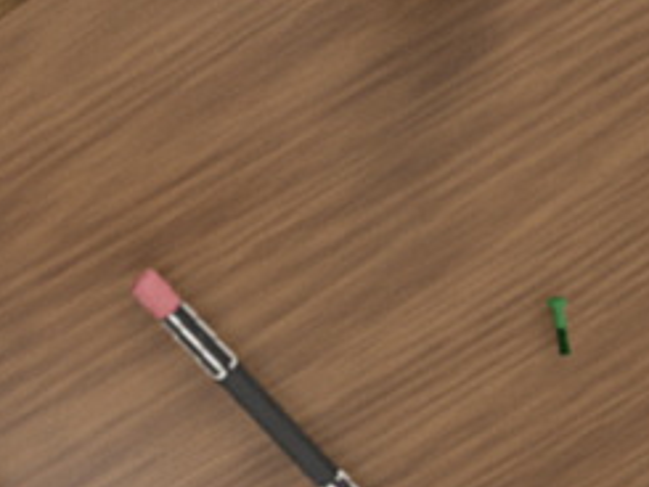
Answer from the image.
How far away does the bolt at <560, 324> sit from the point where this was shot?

Roughly 8.2 inches from the viewpoint.

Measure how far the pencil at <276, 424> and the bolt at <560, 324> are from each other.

My estimate is 3.3 inches.

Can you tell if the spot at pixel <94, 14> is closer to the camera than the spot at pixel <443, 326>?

yes

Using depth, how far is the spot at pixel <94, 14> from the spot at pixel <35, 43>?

Somewhere around 0.7 inches.

